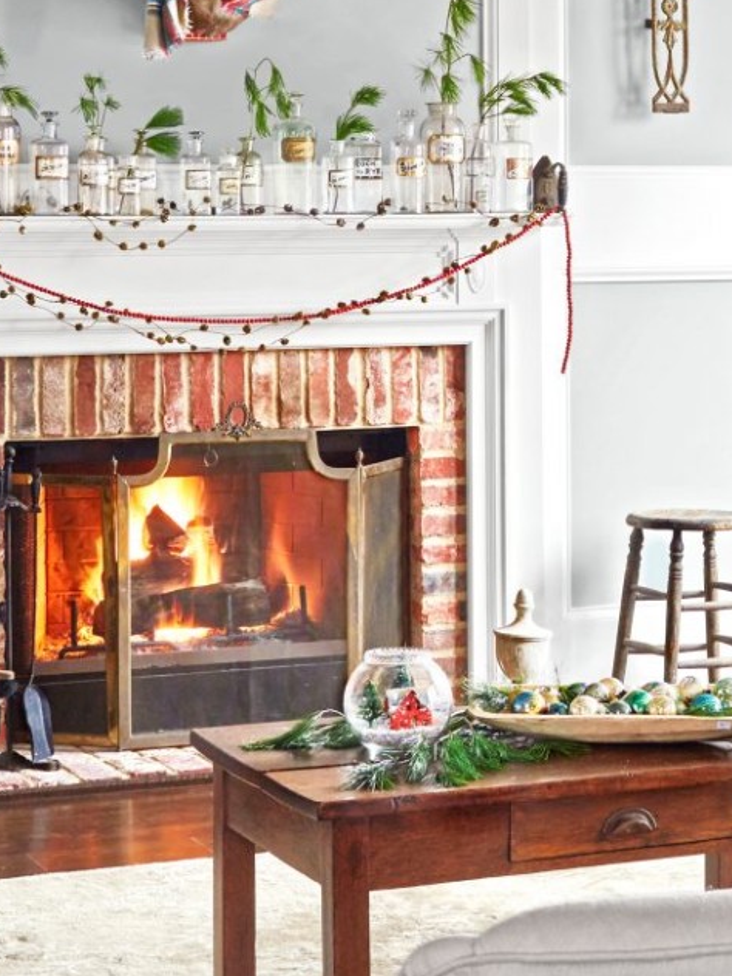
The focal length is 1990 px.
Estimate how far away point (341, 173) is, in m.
5.199
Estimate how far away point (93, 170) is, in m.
5.020
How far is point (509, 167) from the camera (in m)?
5.359
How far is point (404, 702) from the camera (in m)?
3.234
